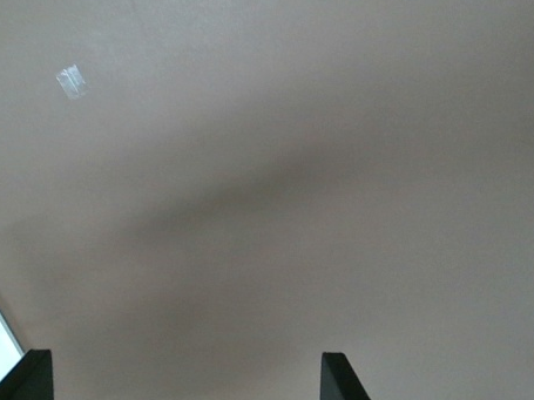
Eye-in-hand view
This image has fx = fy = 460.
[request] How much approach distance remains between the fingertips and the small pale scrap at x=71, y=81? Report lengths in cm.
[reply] 31.9 centimetres
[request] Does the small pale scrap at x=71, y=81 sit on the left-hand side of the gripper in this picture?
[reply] yes
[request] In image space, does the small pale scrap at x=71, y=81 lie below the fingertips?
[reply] no
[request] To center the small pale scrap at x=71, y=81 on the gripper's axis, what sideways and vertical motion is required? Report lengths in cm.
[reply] 14.2 centimetres left, then 14.6 centimetres up
